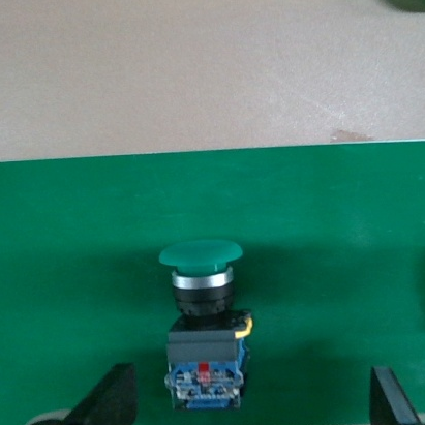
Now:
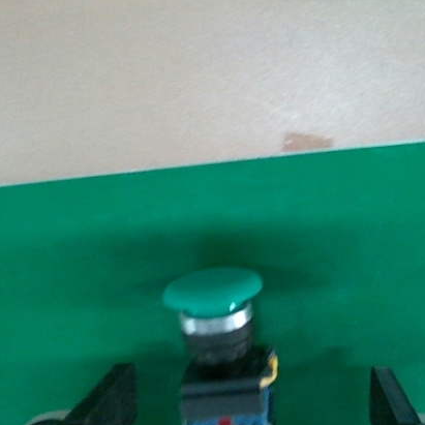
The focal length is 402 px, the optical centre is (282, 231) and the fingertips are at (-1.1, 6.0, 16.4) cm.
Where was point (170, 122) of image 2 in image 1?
[232, 115]
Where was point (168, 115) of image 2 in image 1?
[230, 108]
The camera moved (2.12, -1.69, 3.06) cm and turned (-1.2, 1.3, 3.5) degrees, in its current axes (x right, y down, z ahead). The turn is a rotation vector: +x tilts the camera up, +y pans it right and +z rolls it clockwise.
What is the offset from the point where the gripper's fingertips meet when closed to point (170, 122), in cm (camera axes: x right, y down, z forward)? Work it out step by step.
In image 1: (232, 115)
Lens distortion: small
Corrected for the turn = (232, 115) rotated by (1.2, -1.3, -3.5) degrees = (215, 109)
Parallax in x = 215 - 170 = 45 px
Pixels from centre = 215 - 282 = -67 px
Depth = (focal length * move right - pixels from centre * move ahead) / parallax = (402 * 2.12 - (-67) * 3.06) / 45 = (852.24 - (-205.02)) / 45 = 1057.26 / 45 = 23.5 cm
Right of the camera = (x - centre x) * depth / focal length = (170 - 282) * 23.5 / 402 = -6.5 cm
Down from the camera = (y - centre y) * depth / focal length = (122 - 231) * 23.5 / 402 = -6.4 cm
From the fingertips = (right, down, depth) - fingertips = (-6.5, -6.4, 23.5) - (-1.1, 6.0, 16.4) = (-5.4, -12.4, 7.1) cm
Would closing now pinch that exact spot? no
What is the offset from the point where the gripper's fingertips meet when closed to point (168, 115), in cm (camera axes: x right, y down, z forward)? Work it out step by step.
In image 1: (230, 108)
Lens distortion: small
Corrected for the turn = (230, 108) rotated by (1.2, -1.3, -3.5) degrees = (213, 102)
Parallax in x = 213 - 168 = 45 px
Pixels from centre = 213 - 282 = -69 px
Depth = (focal length * move right - pixels from centre * move ahead) / parallax = (402 * 2.12 - (-69) * 3.06) / 45 = (852.24 - (-211.14)) / 45 = 1063.38 / 45 = 23.6 cm
Right of the camera = (x - centre x) * depth / focal length = (168 - 282) * 23.6 / 402 = -6.7 cm
Down from the camera = (y - centre y) * depth / focal length = (115 - 231) * 23.6 / 402 = -6.8 cm
From the fingertips = (right, down, depth) - fingertips = (-6.7, -6.8, 23.6) - (-1.1, 6.0, 16.4) = (-5.6, -12.8, 7.2) cm
Would closing now pinch that exact spot? no
